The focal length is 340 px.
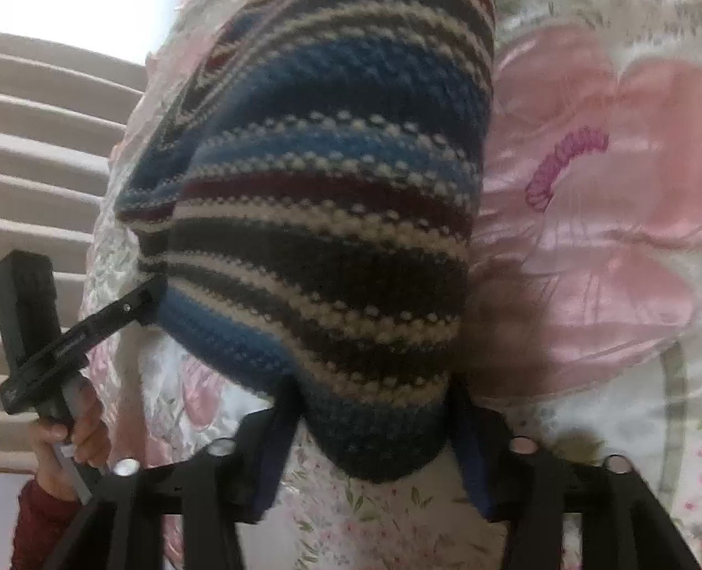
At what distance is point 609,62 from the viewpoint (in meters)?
0.09

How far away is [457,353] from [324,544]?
4.72 inches

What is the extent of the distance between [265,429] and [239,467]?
1.5 centimetres

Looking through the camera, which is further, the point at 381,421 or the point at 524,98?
the point at 524,98

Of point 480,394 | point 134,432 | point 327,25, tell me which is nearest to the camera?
point 327,25

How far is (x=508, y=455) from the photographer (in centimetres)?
6.9

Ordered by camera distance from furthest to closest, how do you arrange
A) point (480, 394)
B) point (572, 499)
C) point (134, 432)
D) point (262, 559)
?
point (134, 432) > point (262, 559) > point (480, 394) > point (572, 499)

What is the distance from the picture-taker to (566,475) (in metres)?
0.06

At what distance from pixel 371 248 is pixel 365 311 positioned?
0.02 metres

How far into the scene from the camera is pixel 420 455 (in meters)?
0.10

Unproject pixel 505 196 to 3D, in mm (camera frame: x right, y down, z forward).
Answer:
(59, -35, 117)

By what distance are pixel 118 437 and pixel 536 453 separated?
1.551 feet

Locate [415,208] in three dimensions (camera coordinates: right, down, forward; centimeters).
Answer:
(1.6, -1.9, 8.1)

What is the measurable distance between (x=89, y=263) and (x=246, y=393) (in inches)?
24.86

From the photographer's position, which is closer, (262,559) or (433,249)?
(433,249)

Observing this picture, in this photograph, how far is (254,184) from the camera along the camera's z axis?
0.10 metres

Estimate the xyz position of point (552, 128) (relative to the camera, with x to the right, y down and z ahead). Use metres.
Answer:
(0.079, -0.063, 0.107)

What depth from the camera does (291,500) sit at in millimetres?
148

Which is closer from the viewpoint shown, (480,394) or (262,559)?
(480,394)

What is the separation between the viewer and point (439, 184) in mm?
81

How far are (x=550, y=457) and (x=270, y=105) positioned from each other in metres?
0.13

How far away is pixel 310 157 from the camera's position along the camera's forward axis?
85 mm

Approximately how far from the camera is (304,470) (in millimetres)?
147
